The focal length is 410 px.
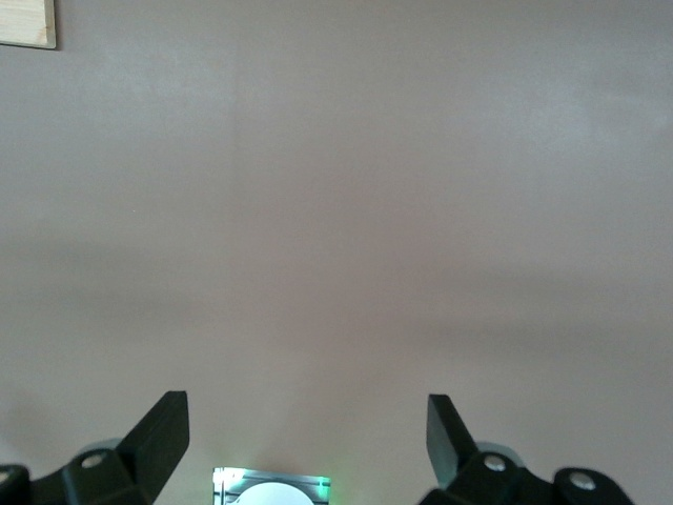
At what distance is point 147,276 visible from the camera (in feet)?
1.98

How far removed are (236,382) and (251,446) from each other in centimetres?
12.0

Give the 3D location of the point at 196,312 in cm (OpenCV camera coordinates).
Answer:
(-21.6, 8.9, 61.4)

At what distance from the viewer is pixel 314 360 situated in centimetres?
62.7

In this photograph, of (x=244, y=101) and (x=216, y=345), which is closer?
(x=244, y=101)

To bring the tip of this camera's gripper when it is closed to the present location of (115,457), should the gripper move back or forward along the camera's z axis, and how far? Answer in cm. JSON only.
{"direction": "back", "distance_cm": 5.4}

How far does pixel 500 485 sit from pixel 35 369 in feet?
2.52

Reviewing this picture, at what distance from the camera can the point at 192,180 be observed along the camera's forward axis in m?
0.57

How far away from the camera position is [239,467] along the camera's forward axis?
679 millimetres

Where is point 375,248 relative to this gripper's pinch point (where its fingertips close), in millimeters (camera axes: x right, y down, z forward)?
(63, -67, 420)

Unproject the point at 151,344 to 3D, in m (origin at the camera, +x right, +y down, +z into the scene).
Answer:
(-0.291, 0.140, 0.629)

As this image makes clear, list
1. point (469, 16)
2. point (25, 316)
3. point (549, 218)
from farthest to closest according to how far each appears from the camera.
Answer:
point (25, 316)
point (549, 218)
point (469, 16)

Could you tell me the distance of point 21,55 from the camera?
1.750ft

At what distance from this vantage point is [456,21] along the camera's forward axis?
511 millimetres

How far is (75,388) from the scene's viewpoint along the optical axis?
25.62 inches

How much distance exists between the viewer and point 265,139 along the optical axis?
0.55 meters

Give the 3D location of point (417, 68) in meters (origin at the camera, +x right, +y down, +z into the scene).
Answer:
(0.102, -0.240, 0.525)

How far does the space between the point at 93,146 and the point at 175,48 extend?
177 millimetres

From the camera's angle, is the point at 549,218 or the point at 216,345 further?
the point at 216,345

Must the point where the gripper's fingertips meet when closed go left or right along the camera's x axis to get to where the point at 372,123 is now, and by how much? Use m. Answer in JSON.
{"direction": "right", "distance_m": 0.056}

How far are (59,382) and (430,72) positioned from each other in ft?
2.40

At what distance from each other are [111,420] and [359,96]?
2.096 ft

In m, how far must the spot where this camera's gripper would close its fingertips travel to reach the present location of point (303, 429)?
0.55

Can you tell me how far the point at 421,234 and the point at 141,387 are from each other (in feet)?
1.64

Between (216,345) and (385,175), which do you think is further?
(216,345)

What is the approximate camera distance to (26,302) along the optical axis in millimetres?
617

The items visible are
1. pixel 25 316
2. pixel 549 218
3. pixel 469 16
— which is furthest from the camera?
pixel 25 316
